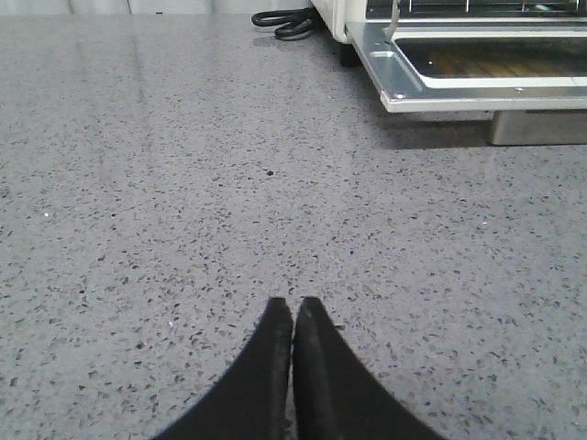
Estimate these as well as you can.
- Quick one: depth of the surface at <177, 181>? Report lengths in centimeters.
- About 25 cm
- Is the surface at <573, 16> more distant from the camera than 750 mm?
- No
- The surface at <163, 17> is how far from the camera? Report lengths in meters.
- About 0.58 m
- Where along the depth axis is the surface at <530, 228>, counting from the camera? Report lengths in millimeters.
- About 221 mm
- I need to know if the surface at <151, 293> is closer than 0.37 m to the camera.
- Yes
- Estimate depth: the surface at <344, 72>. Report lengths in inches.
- About 16 in
